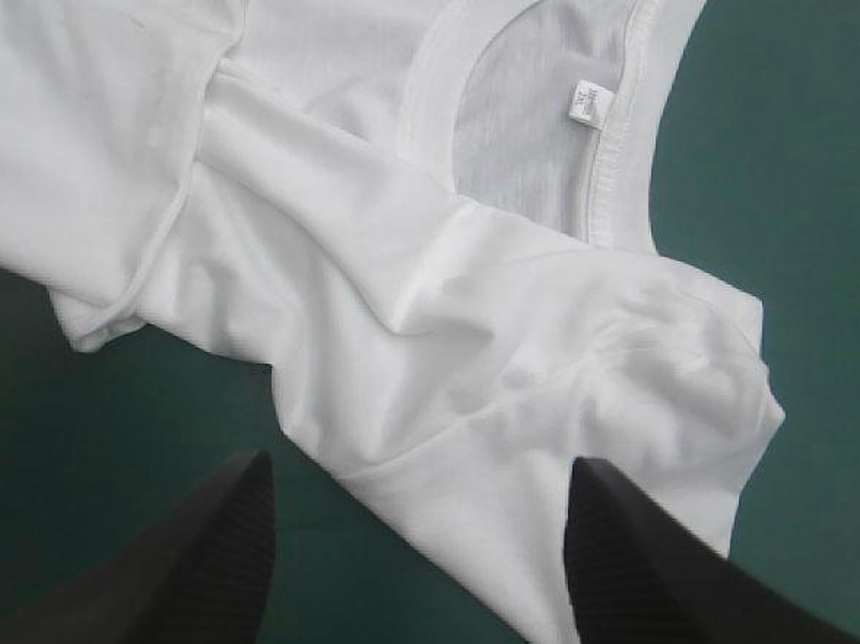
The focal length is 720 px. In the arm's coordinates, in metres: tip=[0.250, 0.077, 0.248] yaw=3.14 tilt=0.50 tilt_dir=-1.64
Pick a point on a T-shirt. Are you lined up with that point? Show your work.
T-shirt: at (377, 197)
Going straight down, the gripper lands at: (399, 454)
Offset right in the picture ~ -0.011 m
Offset up in the picture ~ 0.104 m
Picture right, in the arm's axes = (cos(yaw), sin(yaw)) = (cos(3.14), sin(3.14)) = (-1.000, 0.002)
Picture up, in the arm's axes = (-sin(yaw), cos(yaw)) = (-0.002, -1.000)
Move = offset right * picture right + offset up * picture up = -0.011 * (-1.000, 0.002) + 0.104 * (-0.002, -1.000) = (0.011, -0.104) m
Goal = tip + move = (0.250, 0.077) + (0.011, -0.104) = (0.261, -0.027) m
Length of the move = sqrt(0.011**2 + (-0.104)**2) = 0.105 m
Lined up (within 0.02 m)? 0.105 >= 0.02, so no
